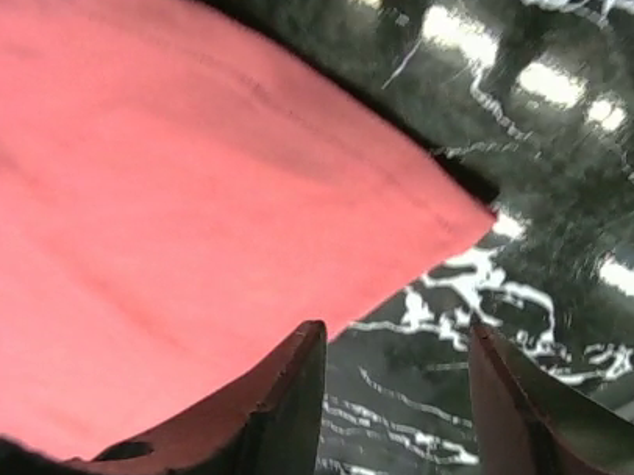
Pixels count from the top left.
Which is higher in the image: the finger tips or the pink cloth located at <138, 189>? The pink cloth located at <138, 189>.
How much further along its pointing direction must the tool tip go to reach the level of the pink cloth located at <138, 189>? Approximately 64 millimeters.
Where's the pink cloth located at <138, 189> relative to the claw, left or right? Left.
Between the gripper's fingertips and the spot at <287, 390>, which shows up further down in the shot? The spot at <287, 390>.
